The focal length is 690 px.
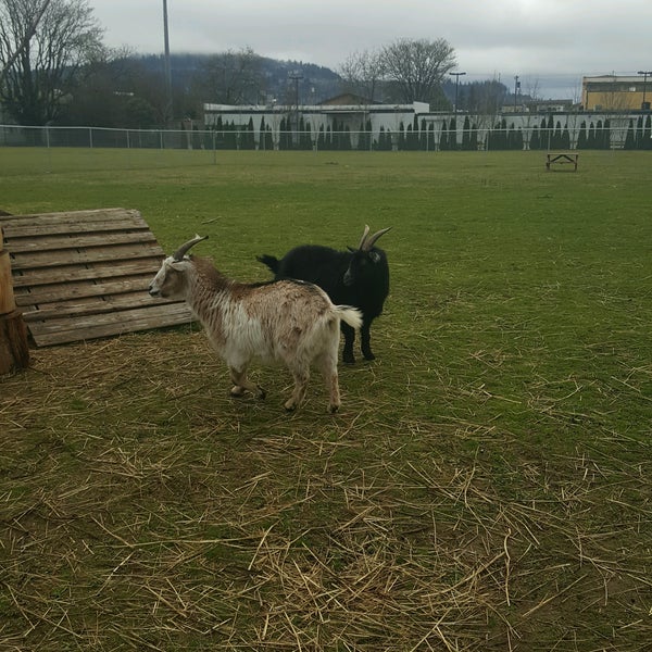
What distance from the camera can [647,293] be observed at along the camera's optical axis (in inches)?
335

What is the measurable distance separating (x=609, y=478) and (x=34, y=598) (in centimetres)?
323

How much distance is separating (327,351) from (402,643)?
240 cm

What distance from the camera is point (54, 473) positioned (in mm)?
4250

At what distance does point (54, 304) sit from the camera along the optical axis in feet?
22.7

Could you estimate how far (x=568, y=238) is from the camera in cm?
1267

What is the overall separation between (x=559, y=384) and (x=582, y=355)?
0.83 metres

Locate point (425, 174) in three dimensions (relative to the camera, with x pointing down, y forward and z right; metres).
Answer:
(-6.80, 30.80, 4.46)

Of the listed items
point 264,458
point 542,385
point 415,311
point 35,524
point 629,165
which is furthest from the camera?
point 629,165

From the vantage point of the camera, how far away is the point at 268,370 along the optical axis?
20.2 ft

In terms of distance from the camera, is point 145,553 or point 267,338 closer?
point 145,553

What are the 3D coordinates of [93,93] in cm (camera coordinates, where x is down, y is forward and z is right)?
(-2332, 6900, -2332)

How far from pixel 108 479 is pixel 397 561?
1860 millimetres

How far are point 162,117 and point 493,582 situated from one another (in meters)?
75.0

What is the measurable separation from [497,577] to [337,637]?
87cm

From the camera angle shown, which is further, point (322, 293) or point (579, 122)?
point (579, 122)

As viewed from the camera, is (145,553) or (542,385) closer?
(145,553)

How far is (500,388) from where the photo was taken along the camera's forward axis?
218 inches

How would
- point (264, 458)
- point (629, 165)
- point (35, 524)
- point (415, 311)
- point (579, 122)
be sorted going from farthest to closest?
point (579, 122) → point (629, 165) → point (415, 311) → point (264, 458) → point (35, 524)

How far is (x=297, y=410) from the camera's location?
5.14 meters

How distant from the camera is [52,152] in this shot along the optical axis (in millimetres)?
34500

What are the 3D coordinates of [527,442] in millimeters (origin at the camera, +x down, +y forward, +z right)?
(788, 4629, 1359)

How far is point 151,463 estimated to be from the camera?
437 centimetres
